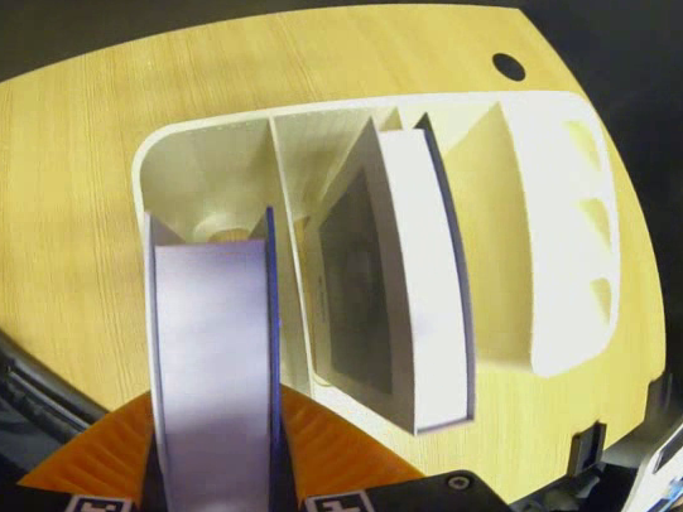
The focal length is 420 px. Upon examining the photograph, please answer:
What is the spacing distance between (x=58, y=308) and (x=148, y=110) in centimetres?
27.4

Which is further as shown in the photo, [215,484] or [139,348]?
[139,348]

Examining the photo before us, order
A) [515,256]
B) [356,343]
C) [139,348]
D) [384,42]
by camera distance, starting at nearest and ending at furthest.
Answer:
[356,343]
[515,256]
[139,348]
[384,42]

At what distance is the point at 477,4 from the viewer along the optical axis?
504 millimetres

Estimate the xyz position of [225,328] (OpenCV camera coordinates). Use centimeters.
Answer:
(-3.2, 2.3, 10.8)

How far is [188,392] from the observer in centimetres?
10.2

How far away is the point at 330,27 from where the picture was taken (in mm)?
452

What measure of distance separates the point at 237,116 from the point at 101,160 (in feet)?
0.879

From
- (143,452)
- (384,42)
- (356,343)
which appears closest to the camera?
(143,452)

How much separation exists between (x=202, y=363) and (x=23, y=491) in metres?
0.063

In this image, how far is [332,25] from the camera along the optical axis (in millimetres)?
453

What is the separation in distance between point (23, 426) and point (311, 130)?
408 millimetres

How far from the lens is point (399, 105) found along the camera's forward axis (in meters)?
0.231

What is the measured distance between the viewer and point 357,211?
20.9 centimetres

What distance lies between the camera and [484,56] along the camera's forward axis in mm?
485

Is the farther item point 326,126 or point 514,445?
point 514,445

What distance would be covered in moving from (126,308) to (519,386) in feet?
1.430

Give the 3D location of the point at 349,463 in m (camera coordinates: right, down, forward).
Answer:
(0.007, 0.063, 0.097)

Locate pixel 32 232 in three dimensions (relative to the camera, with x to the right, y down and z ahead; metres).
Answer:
(-0.334, -0.026, 0.347)

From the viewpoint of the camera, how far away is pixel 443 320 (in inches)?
6.20

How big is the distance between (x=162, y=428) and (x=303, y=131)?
0.198 m

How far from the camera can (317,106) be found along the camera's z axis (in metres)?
0.214

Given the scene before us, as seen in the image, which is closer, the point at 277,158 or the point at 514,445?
the point at 277,158
